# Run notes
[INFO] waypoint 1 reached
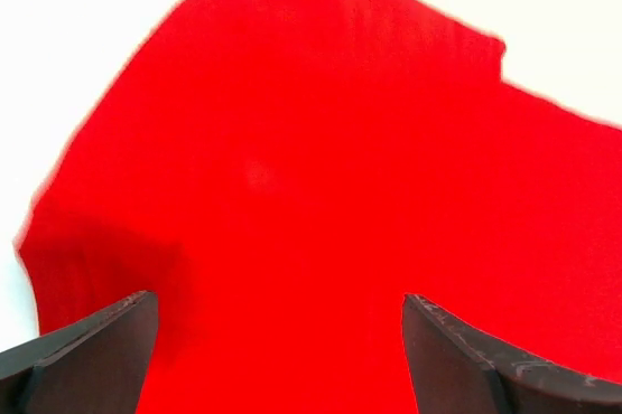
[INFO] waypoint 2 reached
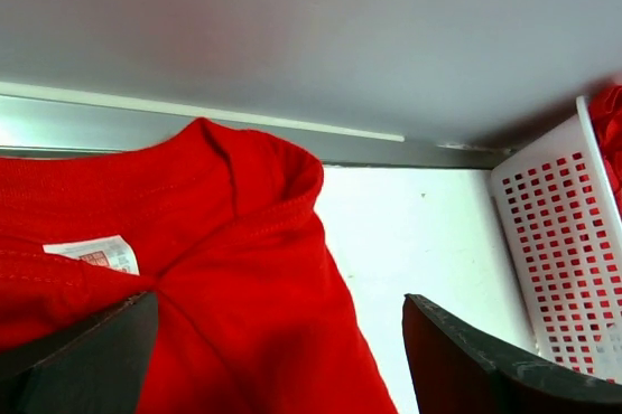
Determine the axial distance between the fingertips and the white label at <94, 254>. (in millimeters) 16 mm.
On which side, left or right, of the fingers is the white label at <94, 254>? Left.
